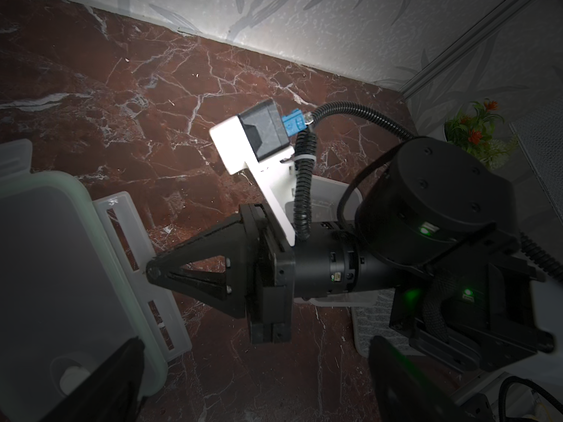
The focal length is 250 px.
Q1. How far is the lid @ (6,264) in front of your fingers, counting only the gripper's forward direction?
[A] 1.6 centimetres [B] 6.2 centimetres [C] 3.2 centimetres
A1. B

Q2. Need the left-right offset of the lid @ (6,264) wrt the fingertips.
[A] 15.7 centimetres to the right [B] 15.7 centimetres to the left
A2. B

